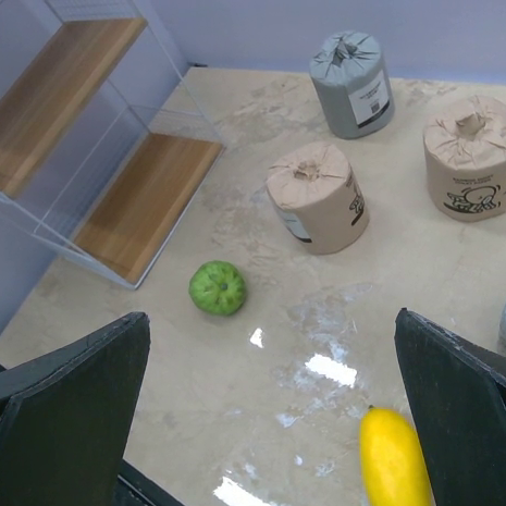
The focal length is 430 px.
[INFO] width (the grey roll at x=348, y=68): 99 mm
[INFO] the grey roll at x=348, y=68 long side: 145 mm
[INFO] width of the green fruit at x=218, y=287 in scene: 73 mm
